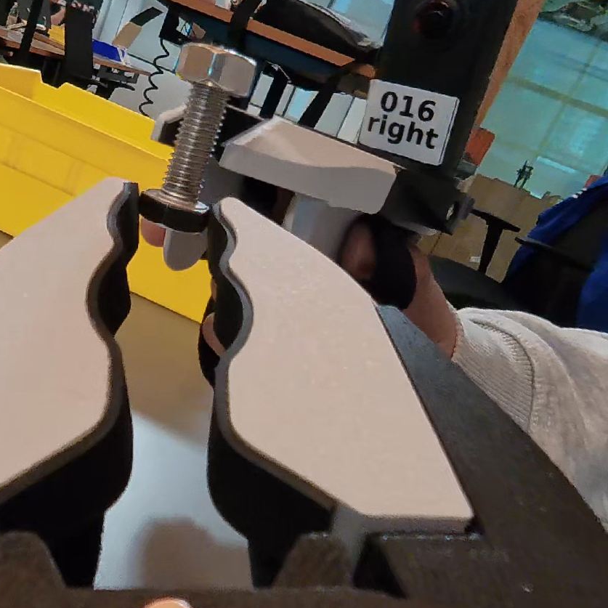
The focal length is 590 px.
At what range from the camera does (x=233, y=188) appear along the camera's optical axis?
20.0 centimetres

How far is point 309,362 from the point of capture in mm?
85

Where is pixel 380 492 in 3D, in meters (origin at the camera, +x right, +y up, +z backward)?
(0.007, -0.020, -0.072)

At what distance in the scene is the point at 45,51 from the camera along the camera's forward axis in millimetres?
2996

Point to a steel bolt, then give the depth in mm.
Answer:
(194, 137), 132 mm

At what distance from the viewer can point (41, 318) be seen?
0.276 feet

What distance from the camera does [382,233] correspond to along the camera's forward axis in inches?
7.84

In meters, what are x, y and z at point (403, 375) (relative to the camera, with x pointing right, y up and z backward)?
(0.012, -0.009, -0.086)

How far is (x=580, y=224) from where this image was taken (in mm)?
2350

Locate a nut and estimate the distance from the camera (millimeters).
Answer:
(173,211), 132 millimeters

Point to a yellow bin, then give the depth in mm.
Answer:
(9, 145), 368 mm

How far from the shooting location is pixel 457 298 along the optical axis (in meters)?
2.122

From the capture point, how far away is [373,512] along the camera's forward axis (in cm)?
7.0
